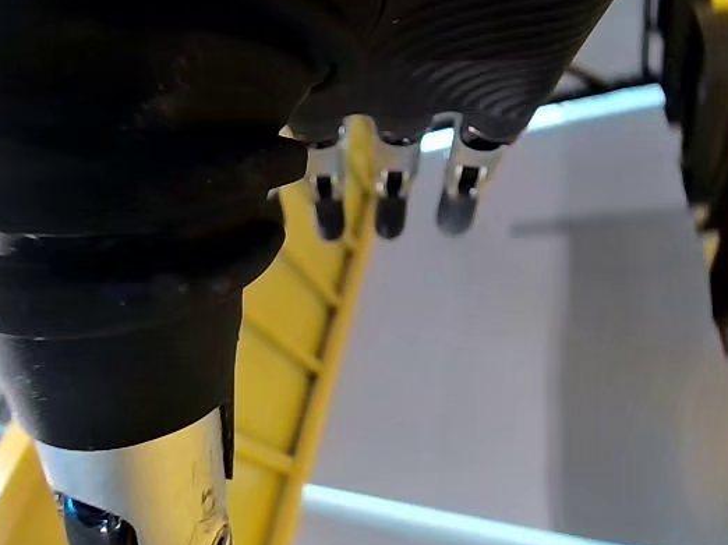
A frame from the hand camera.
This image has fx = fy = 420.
Need depth of the spot at (162,382) from the camera. Answer in cm. Number only. Answer: 6.7
What depth would a depth sensor at the camera report for the spot at (533,68) (cm)? Number only. Answer: 8.2
Let me know the depth of the spot at (149,190). Answer in cm. Number only. Answer: 5.0
Using depth, how far is the spot at (533,68) from the spot at (149,190) (cm)? Number only. Answer: 7.1
Is it the spot at (269,119) or the spot at (532,87) that's closer to the camera? Answer: spot at (269,119)
Looking at this photo, what's the depth of the spot at (99,421) (cm)? Number only. Answer: 6.6
Camera distance of the spot at (573,3) (cm)? Number only. Answer: 6.9
What's the as-the-crow-flies distance from the spot at (269,119) to the spot at (573,3) (cm)? Number only. Answer: 5.1
